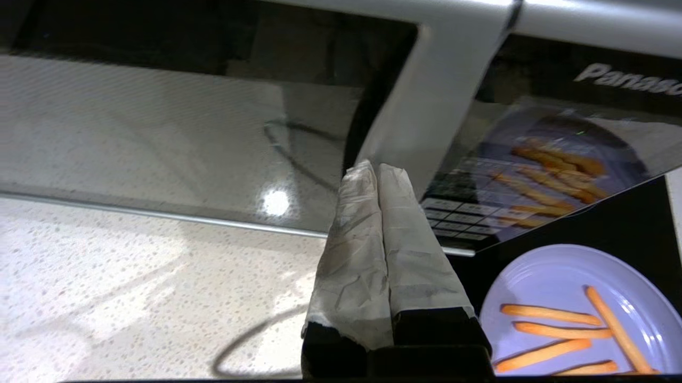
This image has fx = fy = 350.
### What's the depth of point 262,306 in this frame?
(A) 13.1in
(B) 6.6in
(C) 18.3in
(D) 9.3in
(A)

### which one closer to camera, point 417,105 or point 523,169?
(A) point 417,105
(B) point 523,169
(A)

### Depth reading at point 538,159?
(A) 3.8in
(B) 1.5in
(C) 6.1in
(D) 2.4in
(C)

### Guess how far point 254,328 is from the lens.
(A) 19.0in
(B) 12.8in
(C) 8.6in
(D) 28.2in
(B)

